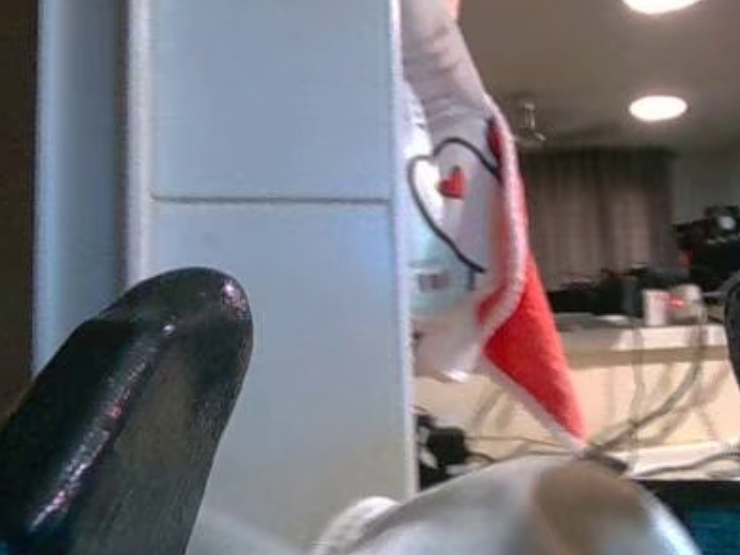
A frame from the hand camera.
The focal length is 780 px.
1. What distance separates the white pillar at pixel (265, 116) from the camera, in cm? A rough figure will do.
43 cm
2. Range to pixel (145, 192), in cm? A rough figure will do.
42 cm
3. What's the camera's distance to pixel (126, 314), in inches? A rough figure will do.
3 in
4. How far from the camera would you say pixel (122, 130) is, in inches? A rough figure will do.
17 in
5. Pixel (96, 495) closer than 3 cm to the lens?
no
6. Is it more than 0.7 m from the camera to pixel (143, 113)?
no
